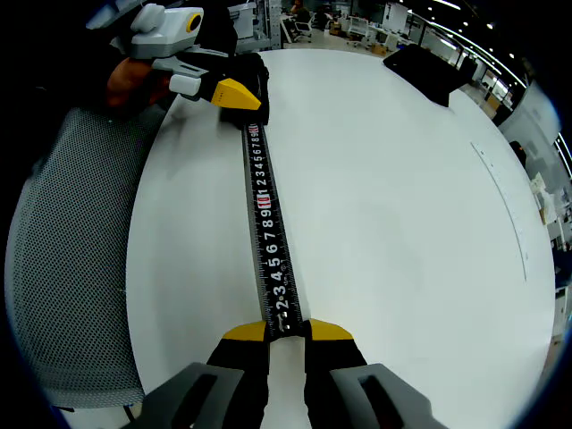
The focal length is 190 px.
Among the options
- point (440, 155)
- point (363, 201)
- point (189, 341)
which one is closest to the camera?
point (189, 341)

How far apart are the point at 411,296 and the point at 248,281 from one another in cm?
13.7

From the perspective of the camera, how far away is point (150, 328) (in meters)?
0.118

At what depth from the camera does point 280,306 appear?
109mm

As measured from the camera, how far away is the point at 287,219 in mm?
155

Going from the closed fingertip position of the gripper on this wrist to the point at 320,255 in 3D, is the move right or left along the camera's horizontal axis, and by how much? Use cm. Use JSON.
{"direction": "right", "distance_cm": 2.1}

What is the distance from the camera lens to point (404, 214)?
0.157m

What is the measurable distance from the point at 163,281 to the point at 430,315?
240 mm

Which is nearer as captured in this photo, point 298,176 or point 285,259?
point 285,259

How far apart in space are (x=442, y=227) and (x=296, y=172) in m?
0.167

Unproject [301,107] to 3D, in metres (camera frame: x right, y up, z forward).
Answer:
(0.019, 0.157, 0.214)

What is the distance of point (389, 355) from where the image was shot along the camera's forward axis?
11.2 cm

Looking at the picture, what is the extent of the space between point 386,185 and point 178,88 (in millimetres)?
237

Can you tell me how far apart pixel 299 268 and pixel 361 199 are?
0.275 ft

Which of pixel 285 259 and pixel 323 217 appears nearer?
pixel 285 259

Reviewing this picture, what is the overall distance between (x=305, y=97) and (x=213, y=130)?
13.6cm

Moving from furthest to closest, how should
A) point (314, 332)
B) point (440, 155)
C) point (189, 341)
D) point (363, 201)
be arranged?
point (440, 155)
point (363, 201)
point (189, 341)
point (314, 332)

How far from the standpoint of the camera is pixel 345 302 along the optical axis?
131mm

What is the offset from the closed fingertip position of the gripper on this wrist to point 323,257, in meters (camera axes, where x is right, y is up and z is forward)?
(0.023, 0.038, 0.018)

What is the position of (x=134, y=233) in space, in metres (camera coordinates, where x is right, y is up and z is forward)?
(-0.160, -0.007, 0.151)

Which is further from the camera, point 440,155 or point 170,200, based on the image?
point 440,155

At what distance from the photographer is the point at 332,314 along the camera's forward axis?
12.8 centimetres

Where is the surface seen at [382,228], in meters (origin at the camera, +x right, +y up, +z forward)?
(0.083, -0.001, 0.152)

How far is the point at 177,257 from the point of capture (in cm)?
14.3

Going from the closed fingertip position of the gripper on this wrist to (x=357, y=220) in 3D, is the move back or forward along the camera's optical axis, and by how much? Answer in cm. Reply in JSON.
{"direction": "forward", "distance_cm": 3.0}

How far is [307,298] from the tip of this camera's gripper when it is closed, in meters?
0.015

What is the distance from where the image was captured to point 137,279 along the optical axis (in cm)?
13.4
